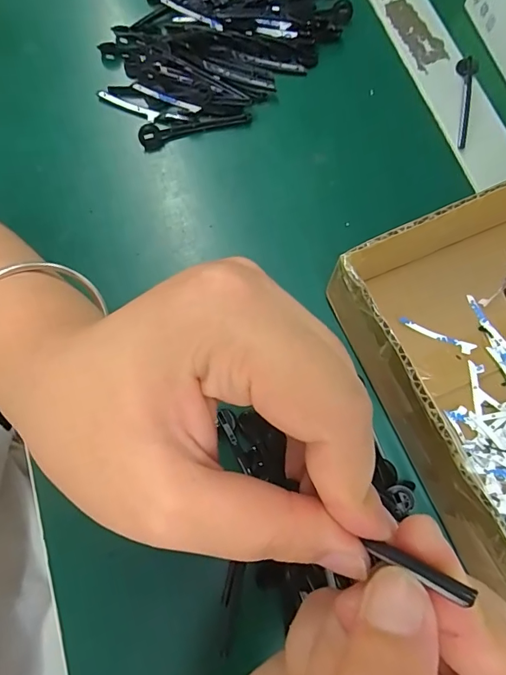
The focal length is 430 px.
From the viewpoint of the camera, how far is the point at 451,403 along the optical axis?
9.21 inches

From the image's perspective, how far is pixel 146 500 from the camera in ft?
0.338

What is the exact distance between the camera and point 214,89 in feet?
0.945

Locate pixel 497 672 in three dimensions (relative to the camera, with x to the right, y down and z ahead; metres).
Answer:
(0.053, 0.073, 0.095)

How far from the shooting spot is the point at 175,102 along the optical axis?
0.288m

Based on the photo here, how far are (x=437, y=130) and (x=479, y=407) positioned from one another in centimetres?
18.2

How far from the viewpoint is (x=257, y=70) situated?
296 millimetres

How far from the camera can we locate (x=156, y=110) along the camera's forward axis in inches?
11.41

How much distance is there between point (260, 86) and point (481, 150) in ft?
0.496

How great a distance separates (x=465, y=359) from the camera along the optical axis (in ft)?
0.780

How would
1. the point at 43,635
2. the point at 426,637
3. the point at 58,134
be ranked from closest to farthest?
the point at 426,637
the point at 43,635
the point at 58,134

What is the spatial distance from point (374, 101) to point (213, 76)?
11.0cm

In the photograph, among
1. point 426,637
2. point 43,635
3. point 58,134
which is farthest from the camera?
point 58,134

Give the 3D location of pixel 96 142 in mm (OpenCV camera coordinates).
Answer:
(-106, -132, 293)

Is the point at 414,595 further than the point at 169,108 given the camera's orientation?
No

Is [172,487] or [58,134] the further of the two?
[58,134]

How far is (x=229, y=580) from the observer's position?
22.0 centimetres

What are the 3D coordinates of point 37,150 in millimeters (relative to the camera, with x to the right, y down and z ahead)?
(-149, -129, 299)

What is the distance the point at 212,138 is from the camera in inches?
11.36

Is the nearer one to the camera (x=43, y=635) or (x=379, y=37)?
(x=43, y=635)

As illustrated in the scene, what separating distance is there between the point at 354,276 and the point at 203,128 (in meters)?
0.160

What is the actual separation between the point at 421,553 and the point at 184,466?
5.9cm

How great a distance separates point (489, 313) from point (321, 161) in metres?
0.140
